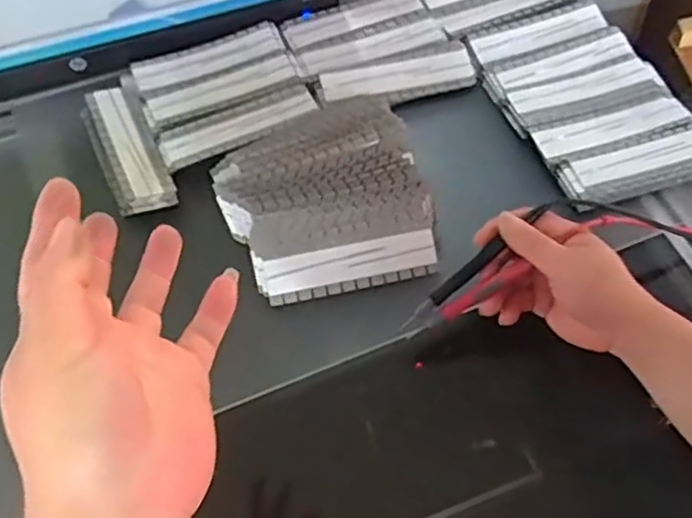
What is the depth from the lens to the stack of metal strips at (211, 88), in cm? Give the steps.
Edges: (146, 123), (298, 65)
True size across the view ≈ 14.0 cm
Apparent size = √((298 − 146)² + (123 − 65)²) = 163 px
Focal length ≈ 700 px
Depth = focal length × true size ÷ apparent size = 700 × 14.0 ÷ 163 = 60.1 cm
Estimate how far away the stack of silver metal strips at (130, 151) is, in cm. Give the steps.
Edges: (99, 89), (153, 212)
True size across the view ≈ 10.8 cm
Apparent size = √((153 − 99)² + (212 − 89)²) = 134 px
Depth = focal length × true size ÷ apparent size = 700 × 10.8 ÷ 134 = 56.4 cm
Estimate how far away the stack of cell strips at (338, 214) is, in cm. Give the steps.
Edges: (233, 237), (420, 175)
True size across the view ≈ 14.8 cm
Apparent size = √((420 − 233)² + (237 − 175)²) = 197 px
Depth = focal length × true size ÷ apparent size = 700 × 14.8 ÷ 197 = 52.6 cm
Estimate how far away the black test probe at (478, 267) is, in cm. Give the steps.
Edges: (542, 204), (410, 336)
True size across the view ≈ 12.7 cm
Apparent size = √((542 − 410)² + (336 − 204)²) = 187 px
Depth = focal length × true size ÷ apparent size = 700 × 12.7 ÷ 187 = 47.5 cm
